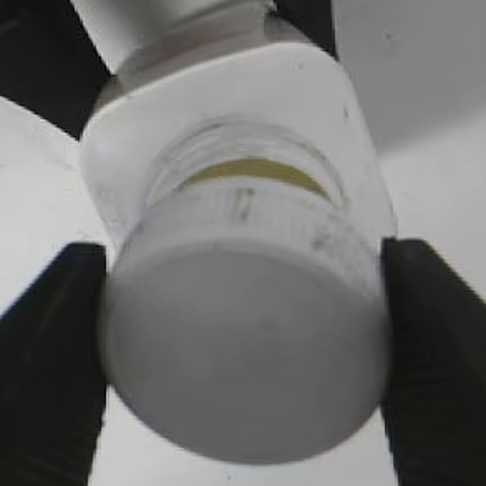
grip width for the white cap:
3.7 cm
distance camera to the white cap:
10.2 cm
